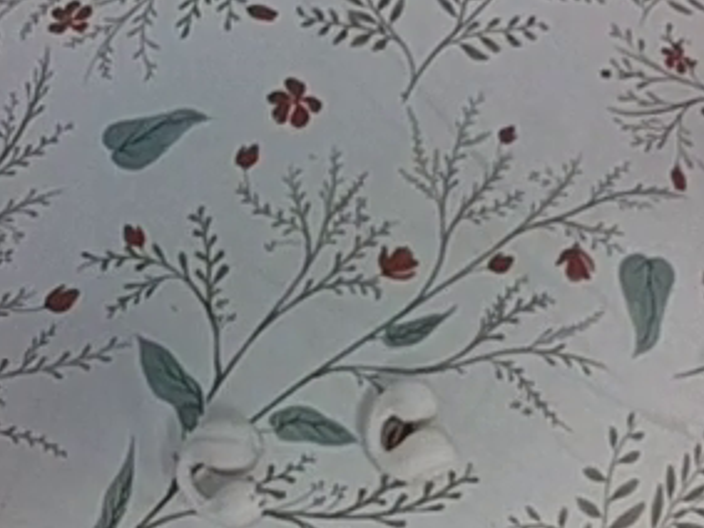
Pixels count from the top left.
Prompt: What's the z-distance of the point at (521, 245) from the camera?
Response: 25.4cm.

Prompt: depth from camera for the point at (468, 384)
Response: 23.7cm.

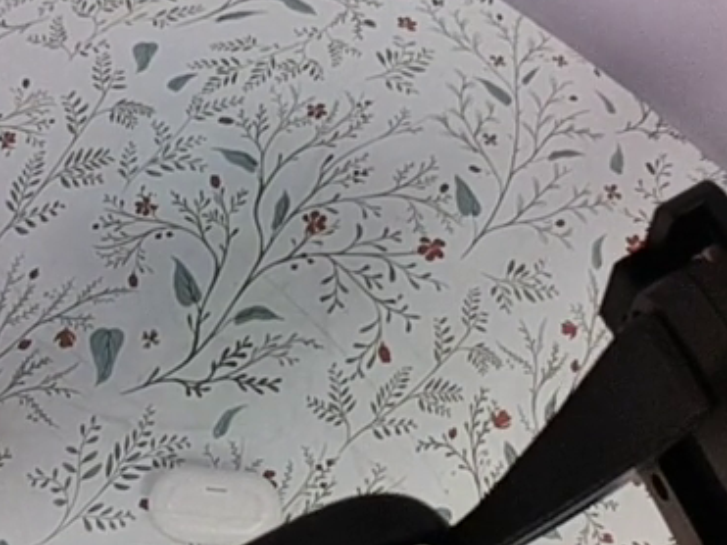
Prompt: What's the z-distance of the point at (667, 485) from the camera?
Response: 13.7cm.

Prompt: depth from camera for the point at (563, 206)
Response: 46.6cm.

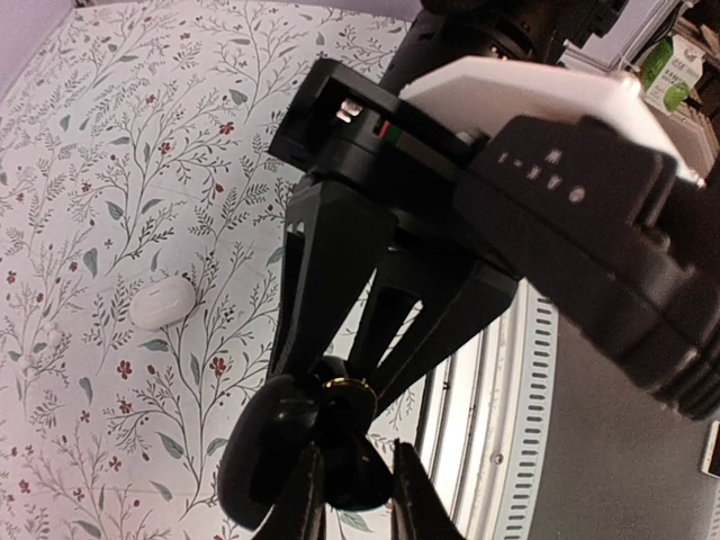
Prompt: What's the z-distance of the point at (204, 326) from the camera?
Response: 32.9cm.

Prompt: depth from camera for the point at (74, 392)
Response: 29.4cm.

